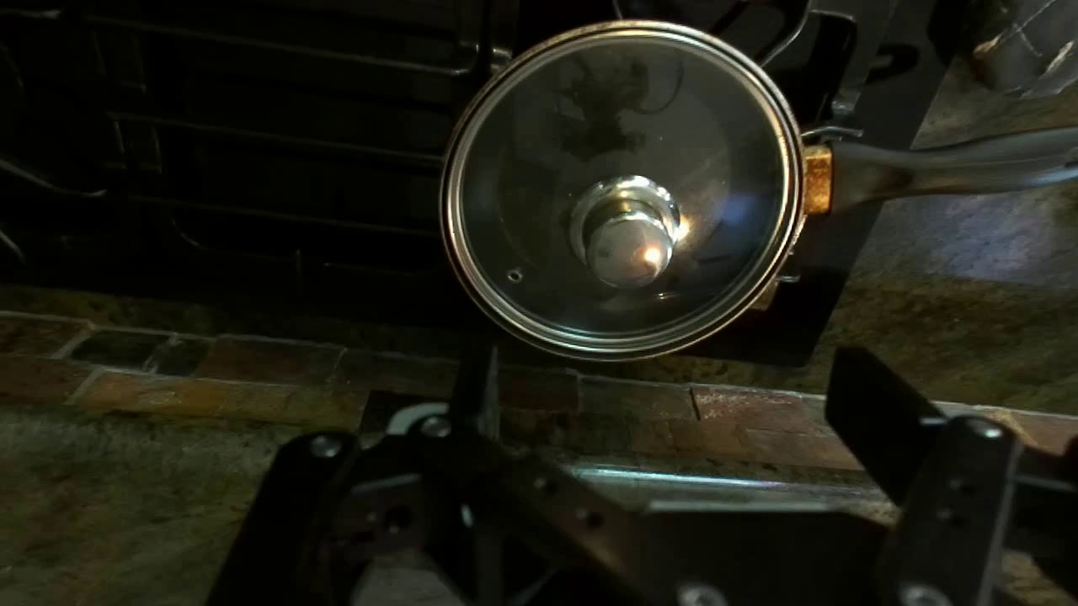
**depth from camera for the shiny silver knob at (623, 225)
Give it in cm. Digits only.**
30.2

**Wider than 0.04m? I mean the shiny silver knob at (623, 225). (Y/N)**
Y

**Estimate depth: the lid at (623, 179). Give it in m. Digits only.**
0.320

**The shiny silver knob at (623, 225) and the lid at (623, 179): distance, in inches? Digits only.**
1.3

